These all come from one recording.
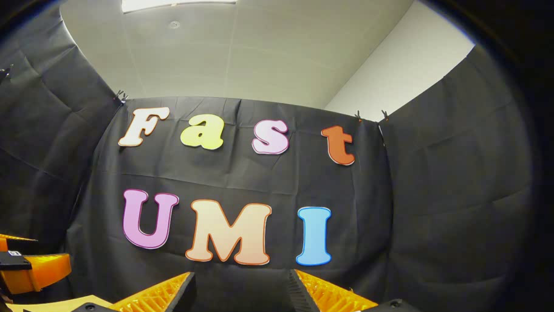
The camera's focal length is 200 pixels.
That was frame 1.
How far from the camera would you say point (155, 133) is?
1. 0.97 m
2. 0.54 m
1

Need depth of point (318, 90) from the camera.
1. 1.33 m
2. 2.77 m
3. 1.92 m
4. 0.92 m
2

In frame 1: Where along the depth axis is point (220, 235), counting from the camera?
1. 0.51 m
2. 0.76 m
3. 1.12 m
2

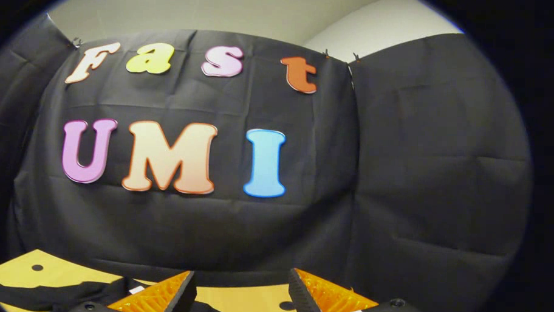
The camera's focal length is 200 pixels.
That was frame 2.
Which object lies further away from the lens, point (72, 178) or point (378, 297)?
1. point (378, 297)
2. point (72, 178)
1

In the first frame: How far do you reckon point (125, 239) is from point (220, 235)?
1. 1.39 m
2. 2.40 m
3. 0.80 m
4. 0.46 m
4

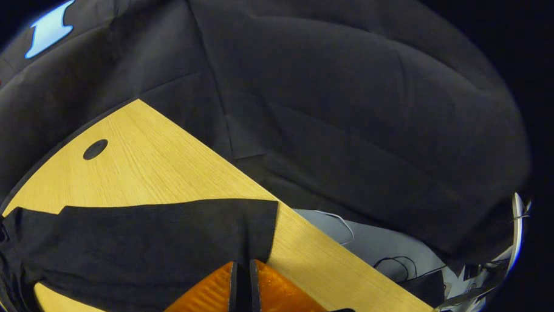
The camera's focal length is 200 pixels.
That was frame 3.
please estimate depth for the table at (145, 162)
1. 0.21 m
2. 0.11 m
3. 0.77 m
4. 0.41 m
1

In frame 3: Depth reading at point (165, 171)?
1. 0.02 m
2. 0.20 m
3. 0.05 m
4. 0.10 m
2

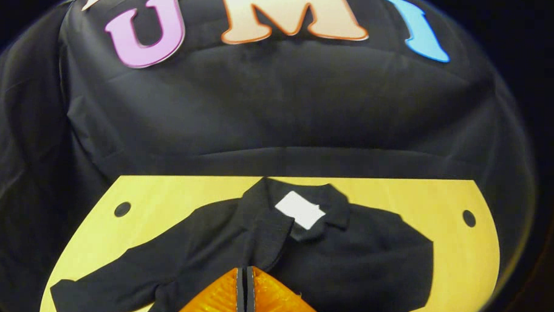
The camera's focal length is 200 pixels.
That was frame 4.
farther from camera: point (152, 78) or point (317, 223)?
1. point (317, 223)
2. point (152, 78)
2

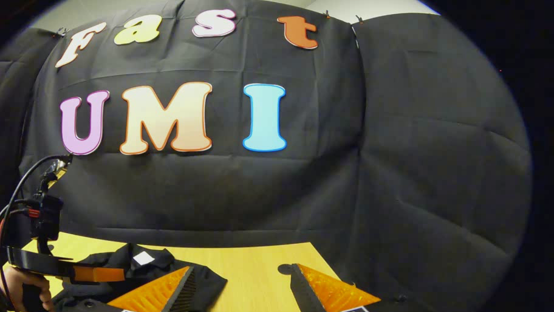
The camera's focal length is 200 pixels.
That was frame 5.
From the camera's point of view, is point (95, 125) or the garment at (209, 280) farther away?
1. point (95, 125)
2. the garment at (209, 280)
1

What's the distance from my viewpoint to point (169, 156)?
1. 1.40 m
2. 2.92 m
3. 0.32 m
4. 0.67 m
4

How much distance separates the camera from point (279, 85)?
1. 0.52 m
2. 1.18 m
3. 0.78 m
3

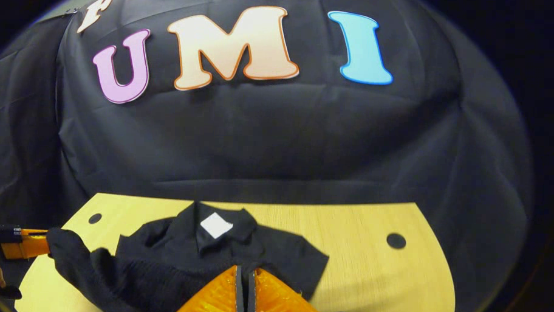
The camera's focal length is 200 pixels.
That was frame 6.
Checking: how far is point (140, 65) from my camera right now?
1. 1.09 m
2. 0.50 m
2

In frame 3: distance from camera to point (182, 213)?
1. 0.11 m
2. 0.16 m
2

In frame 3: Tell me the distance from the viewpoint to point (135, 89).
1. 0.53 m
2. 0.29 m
1

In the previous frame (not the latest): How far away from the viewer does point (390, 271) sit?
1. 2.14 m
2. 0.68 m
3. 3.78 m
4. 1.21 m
2

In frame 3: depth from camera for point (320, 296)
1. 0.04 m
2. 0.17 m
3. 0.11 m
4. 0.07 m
3

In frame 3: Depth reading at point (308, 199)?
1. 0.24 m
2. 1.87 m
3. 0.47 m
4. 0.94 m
4

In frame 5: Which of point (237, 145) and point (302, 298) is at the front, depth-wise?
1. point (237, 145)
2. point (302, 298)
2

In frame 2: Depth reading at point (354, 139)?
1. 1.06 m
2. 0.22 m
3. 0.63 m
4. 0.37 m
1

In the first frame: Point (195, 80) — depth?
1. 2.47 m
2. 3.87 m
1

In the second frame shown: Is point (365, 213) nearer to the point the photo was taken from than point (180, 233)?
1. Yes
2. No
2

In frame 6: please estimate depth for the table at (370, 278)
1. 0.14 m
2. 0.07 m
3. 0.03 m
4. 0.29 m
4

